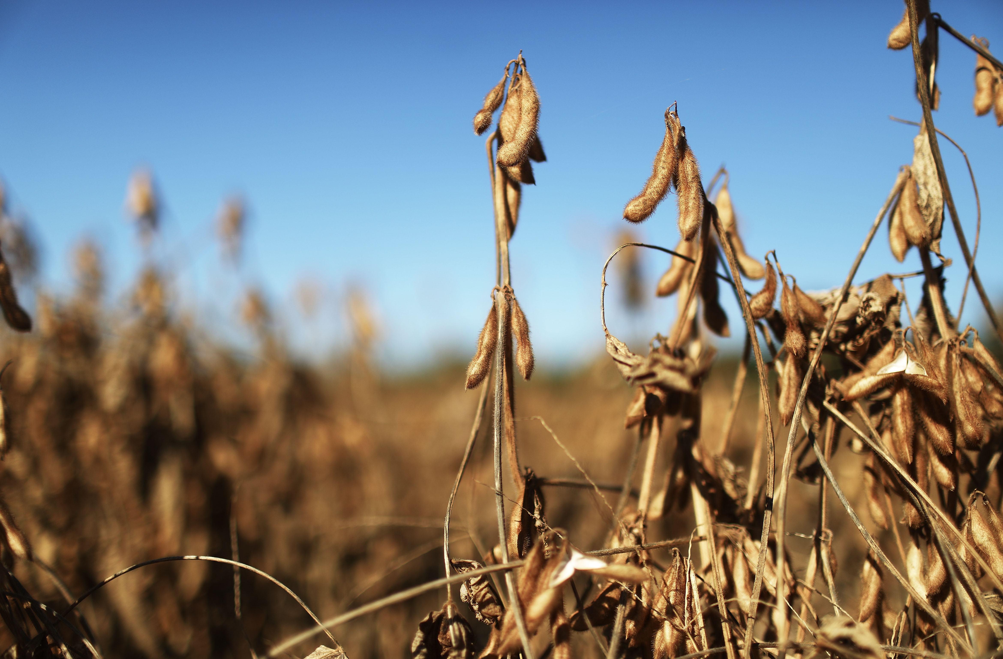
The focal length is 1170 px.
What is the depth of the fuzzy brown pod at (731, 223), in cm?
61.7
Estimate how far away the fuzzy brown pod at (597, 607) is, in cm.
54.0
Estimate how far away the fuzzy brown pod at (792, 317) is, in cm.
56.3
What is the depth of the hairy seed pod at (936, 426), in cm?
55.0
